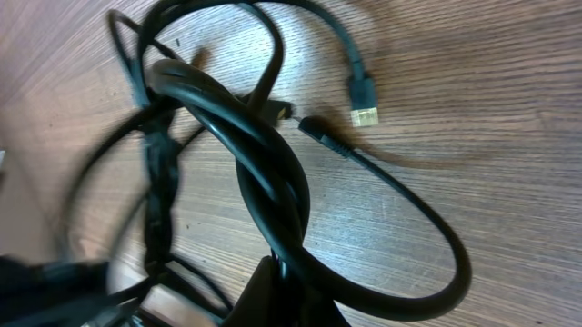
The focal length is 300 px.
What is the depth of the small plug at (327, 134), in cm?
20.8
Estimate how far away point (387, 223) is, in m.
0.203
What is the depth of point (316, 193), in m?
0.229
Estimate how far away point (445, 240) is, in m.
0.184
